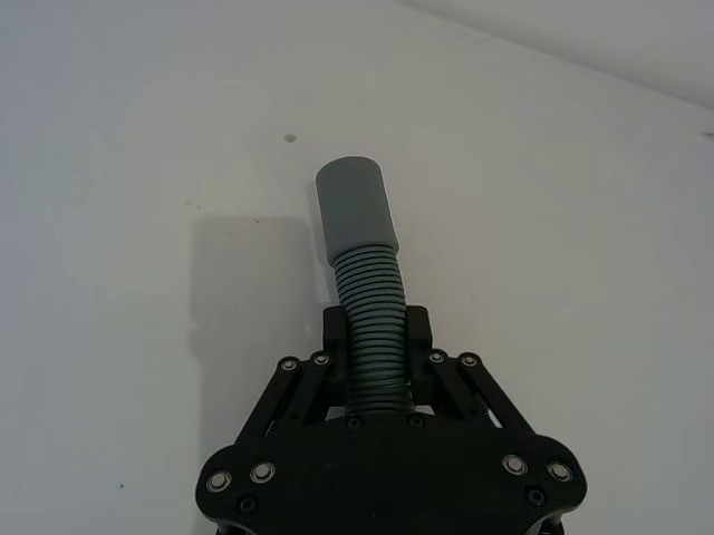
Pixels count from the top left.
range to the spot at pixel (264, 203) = 0.223 m.
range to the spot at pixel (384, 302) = 0.168 m.
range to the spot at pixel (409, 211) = 0.231 m.
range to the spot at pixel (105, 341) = 0.174 m.
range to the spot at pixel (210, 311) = 0.187 m.
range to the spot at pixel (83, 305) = 0.181 m.
